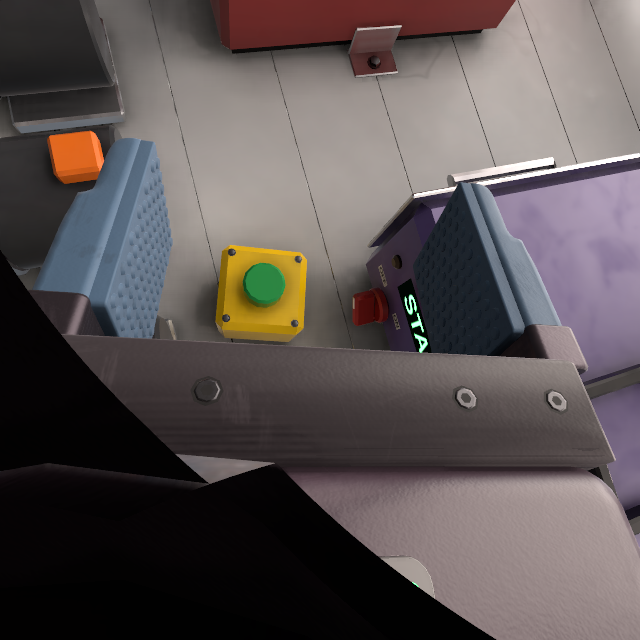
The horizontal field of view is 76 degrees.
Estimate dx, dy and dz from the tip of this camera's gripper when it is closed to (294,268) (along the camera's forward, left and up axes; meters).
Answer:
(0.158, 0.014, 0.003)

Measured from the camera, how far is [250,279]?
0.863ft

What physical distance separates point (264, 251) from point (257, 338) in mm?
69

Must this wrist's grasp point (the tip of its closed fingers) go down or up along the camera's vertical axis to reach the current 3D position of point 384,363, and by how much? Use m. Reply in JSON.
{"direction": "down", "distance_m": 0.041}

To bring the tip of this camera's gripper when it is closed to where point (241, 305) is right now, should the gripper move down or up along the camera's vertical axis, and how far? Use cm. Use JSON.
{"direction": "down", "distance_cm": 2.3}

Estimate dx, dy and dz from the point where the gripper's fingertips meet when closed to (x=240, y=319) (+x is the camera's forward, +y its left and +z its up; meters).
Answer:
(0.145, 0.049, -0.033)

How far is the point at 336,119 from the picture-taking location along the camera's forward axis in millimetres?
374

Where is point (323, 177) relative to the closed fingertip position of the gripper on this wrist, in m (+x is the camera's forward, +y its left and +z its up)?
(0.235, -0.007, 0.094)

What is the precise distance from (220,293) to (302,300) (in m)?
0.06

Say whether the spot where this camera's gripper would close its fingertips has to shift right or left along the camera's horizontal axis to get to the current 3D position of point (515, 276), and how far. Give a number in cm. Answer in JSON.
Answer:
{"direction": "right", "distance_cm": 5.2}

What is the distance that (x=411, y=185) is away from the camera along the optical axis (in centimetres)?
37.8

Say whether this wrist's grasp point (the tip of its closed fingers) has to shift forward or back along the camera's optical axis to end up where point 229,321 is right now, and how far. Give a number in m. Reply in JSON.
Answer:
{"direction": "forward", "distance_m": 0.144}

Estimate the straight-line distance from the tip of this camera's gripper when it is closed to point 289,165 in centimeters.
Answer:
25.3

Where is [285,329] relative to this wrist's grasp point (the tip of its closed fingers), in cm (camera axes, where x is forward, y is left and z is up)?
(15.2, 2.0, -4.0)

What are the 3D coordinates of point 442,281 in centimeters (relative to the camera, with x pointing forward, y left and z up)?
(12.5, -3.8, 1.2)

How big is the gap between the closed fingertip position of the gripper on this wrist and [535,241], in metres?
0.18

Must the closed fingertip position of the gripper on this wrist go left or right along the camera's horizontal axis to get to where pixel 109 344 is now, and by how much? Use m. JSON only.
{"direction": "left", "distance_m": 0.029}

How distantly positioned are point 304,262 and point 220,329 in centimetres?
7.6

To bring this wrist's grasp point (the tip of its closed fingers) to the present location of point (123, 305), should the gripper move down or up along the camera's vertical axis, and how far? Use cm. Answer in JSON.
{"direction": "down", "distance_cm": 3.0}

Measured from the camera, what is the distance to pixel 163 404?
0.198ft
